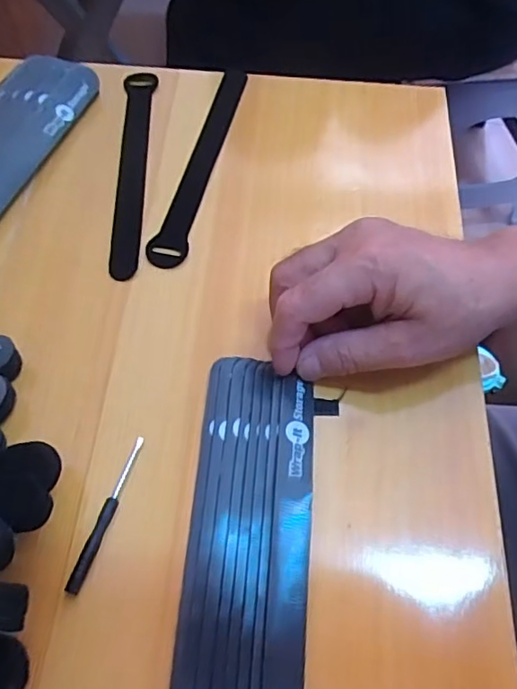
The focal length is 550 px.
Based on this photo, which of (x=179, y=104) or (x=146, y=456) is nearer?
(x=146, y=456)

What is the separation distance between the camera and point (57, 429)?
0.307 metres

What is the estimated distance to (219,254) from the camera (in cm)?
36.4

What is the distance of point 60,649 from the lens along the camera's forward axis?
0.246 m

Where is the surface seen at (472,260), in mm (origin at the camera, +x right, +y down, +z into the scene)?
(110, -43, 285)

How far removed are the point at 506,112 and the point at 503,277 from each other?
66.1cm

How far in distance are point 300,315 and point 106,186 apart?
192 mm

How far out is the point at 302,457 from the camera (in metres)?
0.289

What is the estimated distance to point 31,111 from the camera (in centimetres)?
39.4

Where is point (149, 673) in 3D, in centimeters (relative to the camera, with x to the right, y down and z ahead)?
(-4.9, 14.8, 24.8)

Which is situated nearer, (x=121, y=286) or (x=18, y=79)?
(x=121, y=286)

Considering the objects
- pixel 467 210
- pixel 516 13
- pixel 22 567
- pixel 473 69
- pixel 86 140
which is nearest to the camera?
pixel 22 567

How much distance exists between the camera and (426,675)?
469 millimetres

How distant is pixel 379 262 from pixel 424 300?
0.096 feet

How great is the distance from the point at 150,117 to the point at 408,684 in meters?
0.511

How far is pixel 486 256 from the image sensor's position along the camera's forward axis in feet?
0.943

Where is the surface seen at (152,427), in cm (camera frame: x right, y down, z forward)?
(-5.8, 4.5, 29.9)

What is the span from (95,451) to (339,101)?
32.1 centimetres

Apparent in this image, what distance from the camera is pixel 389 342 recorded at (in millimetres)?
284

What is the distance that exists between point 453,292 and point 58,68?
33.7cm

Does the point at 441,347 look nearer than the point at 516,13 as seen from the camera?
Yes

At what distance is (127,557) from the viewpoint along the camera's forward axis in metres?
0.269

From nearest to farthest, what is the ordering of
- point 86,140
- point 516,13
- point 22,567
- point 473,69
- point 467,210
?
point 22,567
point 86,140
point 516,13
point 473,69
point 467,210
